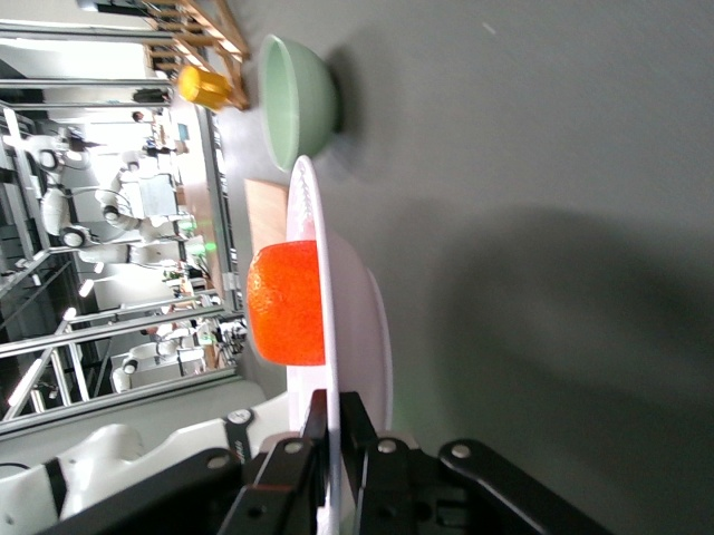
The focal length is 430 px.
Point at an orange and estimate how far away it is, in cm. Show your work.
Pixel: (283, 273)
Edge pixels: (280, 244), (288, 363)
Apparent size = sqrt((288 - 280)^2 + (363 - 244)^2) = 119 px
Physical size ≈ 5.6 cm
Distance = focal length * physical size / apparent size = 430 * 5.6 / 119 = 20.2 cm
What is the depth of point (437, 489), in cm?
10.4
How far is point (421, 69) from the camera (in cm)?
30.1
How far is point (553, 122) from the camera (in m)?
0.21
